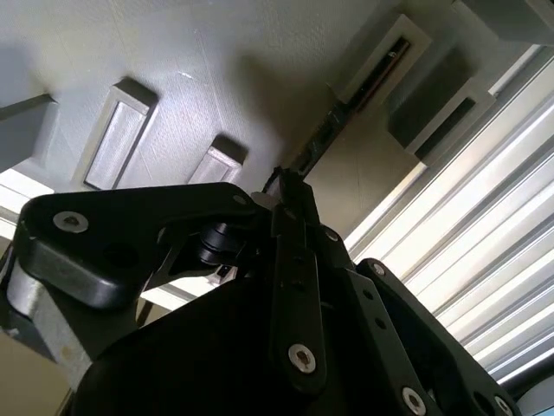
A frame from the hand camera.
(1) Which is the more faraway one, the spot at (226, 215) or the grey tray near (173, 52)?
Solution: grey tray near (173, 52)
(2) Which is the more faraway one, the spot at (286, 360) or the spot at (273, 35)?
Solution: spot at (273, 35)
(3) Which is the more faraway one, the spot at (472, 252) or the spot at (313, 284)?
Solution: spot at (472, 252)
